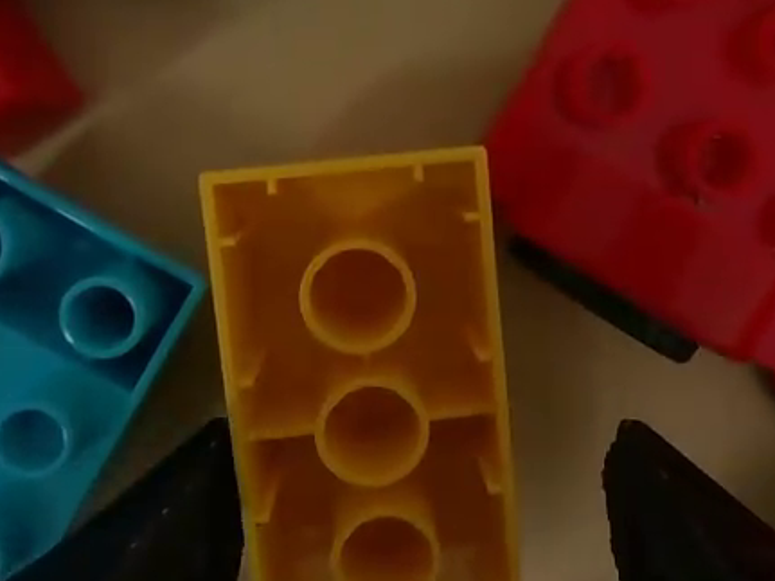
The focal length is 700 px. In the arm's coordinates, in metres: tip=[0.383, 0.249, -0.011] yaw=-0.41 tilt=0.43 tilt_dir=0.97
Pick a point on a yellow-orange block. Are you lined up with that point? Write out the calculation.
Yellow-orange block: at (353, 268)
Going straight down, the gripper lands at: (425, 459)
Gap right in the picture ~ -0.009 m
Gap up in the picture ~ 0.026 m
Picture right, in the arm's axes = (cos(yaw), sin(yaw)) = (cos(-0.41), sin(-0.41)) = (0.917, -0.399)
Picture up, in the arm's axes = (-sin(yaw), cos(yaw)) = (0.399, 0.917)
Move = gap right * picture right + gap up * picture up = -0.009 * (0.917, -0.399) + 0.026 * (0.399, 0.917) = (0.002, 0.027) m
Goal = tip + move = (0.383, 0.249) + (0.002, 0.027) = (0.385, 0.276) m
Length of the move = sqrt(0.002**2 + 0.027**2) = 0.027 m
Lined up (within 0.02 m)? 0.027 >= 0.02, so no
